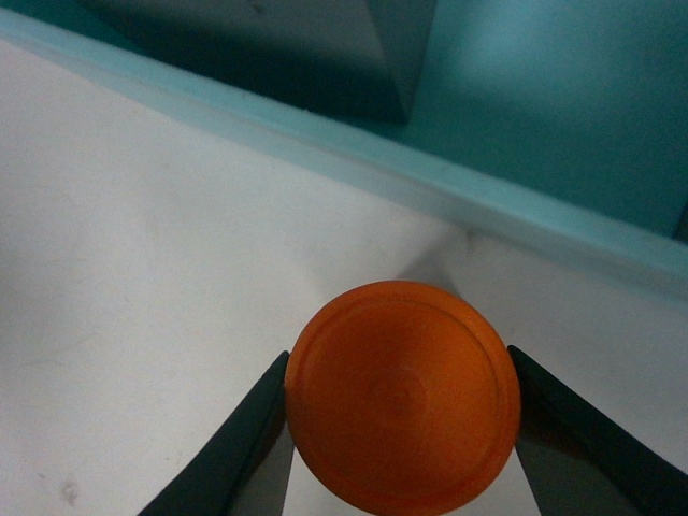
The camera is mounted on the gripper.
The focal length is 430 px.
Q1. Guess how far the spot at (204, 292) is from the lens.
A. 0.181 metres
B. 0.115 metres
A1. A

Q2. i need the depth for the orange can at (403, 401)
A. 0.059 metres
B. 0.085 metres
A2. B

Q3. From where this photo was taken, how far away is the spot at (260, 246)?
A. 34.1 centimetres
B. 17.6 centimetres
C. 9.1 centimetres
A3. B

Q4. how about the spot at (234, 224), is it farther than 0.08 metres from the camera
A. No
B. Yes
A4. B

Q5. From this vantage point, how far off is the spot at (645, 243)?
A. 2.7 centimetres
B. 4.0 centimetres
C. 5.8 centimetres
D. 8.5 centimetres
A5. C

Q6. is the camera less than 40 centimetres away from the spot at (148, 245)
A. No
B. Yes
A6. B

